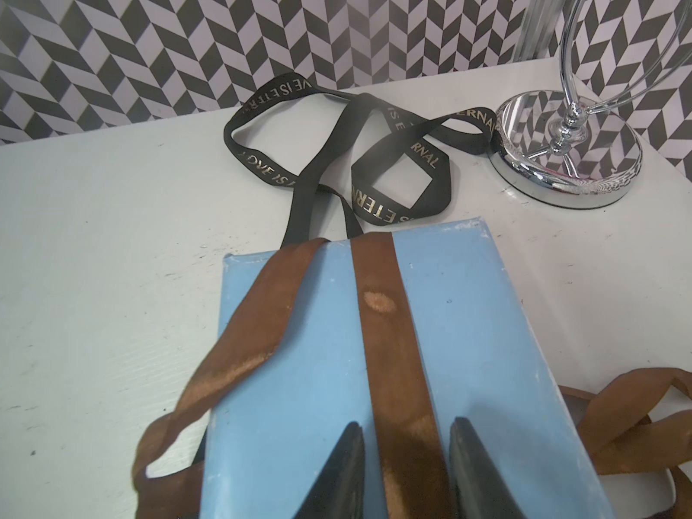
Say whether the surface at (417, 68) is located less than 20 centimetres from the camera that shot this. nope
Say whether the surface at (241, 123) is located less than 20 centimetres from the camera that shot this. nope
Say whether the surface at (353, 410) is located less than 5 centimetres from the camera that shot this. nope
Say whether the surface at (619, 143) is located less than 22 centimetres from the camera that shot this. nope
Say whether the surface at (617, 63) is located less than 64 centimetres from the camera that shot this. yep
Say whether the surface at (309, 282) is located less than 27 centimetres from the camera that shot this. yep
